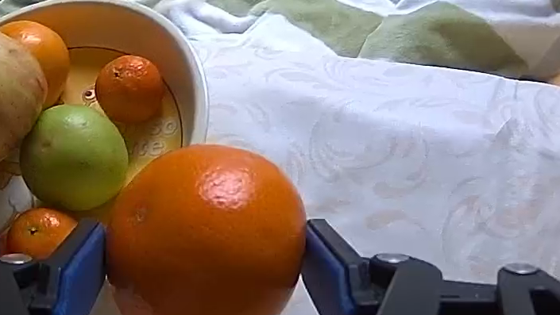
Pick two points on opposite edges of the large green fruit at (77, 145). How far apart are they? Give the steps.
True size ~ 4.9 cm
Endpoints: (61, 208), (88, 107)
Size in pixels = sqrt((88 - 61)**2 + (208 - 107)**2) = 105 px
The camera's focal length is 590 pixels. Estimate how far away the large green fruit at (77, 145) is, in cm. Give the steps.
Distance = focal length * true size / size in pixels = 590 * 4.9 / 105 = 27.5 cm
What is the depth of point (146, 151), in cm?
30.0
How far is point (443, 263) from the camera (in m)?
0.231
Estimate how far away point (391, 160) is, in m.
0.270
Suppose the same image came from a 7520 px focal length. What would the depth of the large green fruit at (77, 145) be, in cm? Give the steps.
Distance = focal length * true size / size in pixels = 7520 * 4.9 / 105 = 350.9 cm
